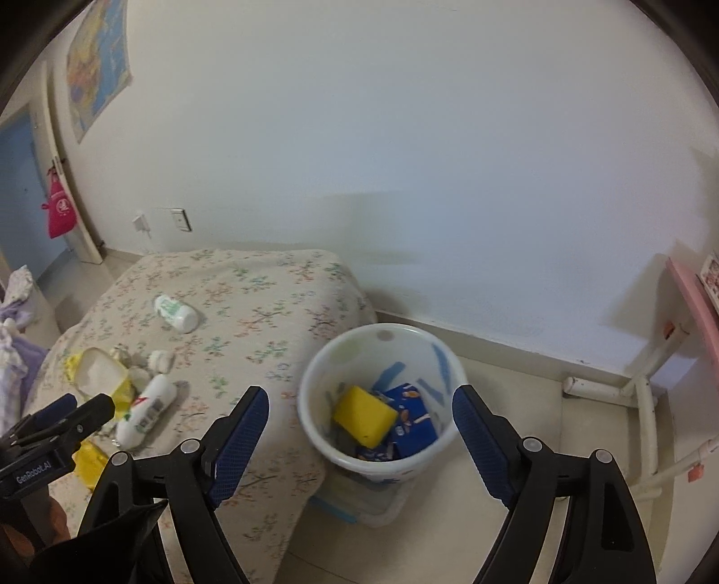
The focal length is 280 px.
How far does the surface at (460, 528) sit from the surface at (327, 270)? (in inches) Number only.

20.9

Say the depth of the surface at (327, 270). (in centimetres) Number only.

42.2

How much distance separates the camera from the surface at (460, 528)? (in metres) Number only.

0.384

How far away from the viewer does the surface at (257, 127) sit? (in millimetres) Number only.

447

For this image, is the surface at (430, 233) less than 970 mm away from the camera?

Yes

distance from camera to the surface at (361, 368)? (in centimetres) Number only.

39.2

